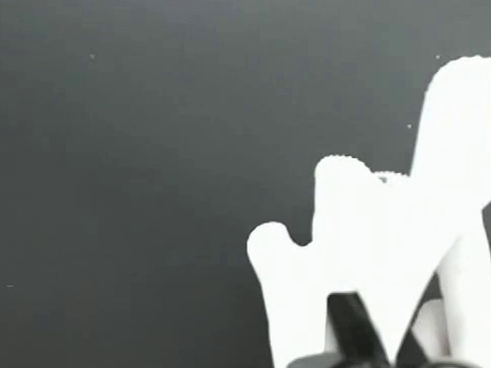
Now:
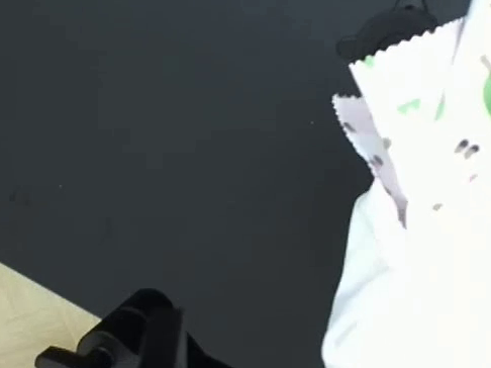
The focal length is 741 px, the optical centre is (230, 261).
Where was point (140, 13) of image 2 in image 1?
out of view
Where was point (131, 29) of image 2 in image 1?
out of view
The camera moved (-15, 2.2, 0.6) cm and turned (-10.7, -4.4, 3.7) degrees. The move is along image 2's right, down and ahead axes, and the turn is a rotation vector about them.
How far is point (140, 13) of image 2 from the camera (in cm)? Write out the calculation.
Same point in image 1: out of view, so can't triangulate
Depth by eye ≈ 46.1 cm
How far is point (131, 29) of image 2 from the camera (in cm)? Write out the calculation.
Same point in image 1: out of view, so can't triangulate
Depth by eye ≈ 46.6 cm
